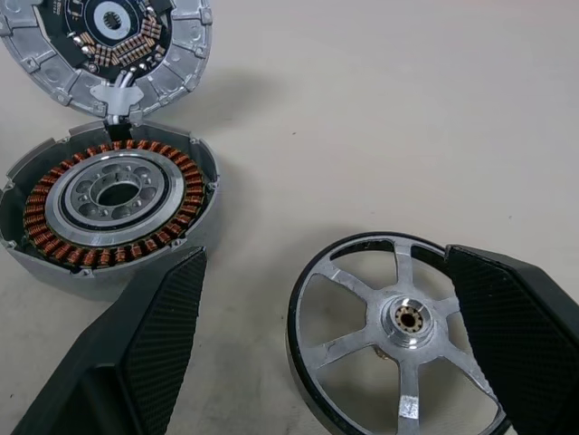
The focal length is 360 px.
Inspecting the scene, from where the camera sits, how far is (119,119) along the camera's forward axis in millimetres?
177

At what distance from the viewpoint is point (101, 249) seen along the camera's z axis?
0.457ft

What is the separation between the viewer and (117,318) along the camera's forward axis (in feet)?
0.212

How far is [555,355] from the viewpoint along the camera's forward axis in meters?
0.062

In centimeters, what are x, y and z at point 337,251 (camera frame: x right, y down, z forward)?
(2.1, 1.4, 14.6)

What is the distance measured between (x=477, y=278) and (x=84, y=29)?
0.187m

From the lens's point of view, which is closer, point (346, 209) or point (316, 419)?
point (316, 419)

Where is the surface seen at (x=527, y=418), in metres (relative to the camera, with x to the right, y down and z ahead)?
(0.046, 0.038, 0.068)

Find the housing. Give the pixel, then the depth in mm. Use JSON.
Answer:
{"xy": [112, 203], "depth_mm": 163}

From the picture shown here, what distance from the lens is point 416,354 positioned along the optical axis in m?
0.119

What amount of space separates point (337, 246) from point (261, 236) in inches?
1.68

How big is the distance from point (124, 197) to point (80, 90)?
2.18 inches

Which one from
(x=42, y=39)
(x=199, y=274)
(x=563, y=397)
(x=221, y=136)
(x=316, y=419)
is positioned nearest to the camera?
(x=563, y=397)

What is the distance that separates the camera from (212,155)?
0.165 m

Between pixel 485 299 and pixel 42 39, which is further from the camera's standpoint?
pixel 42 39

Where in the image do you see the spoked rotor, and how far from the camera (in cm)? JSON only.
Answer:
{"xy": [397, 340], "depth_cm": 12.1}

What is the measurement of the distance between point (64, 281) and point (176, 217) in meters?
0.048

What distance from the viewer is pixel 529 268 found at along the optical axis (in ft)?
0.250

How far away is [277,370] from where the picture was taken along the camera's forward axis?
13.5 centimetres
